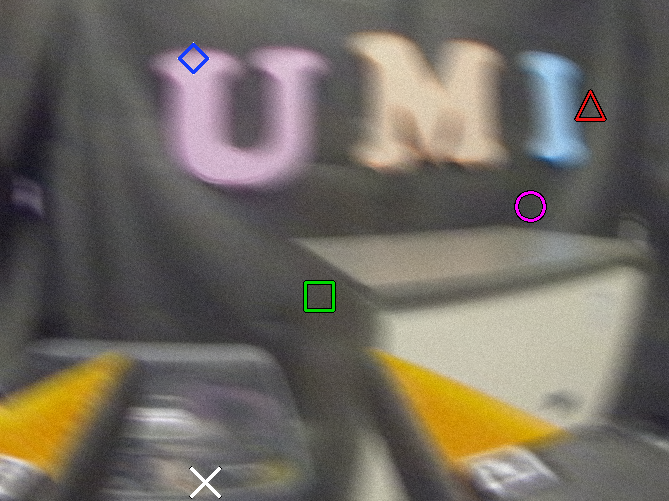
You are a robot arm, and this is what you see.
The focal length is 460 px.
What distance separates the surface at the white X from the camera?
0.412 m, roughly.

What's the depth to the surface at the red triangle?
Roughly 1.013 m.

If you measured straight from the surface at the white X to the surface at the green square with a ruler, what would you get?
About 0.269 m apart.

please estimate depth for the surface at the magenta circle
The depth is 0.984 m.

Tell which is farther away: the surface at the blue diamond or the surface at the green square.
The surface at the blue diamond lies farther out.

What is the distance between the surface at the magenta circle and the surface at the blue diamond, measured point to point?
It's about 0.799 m.

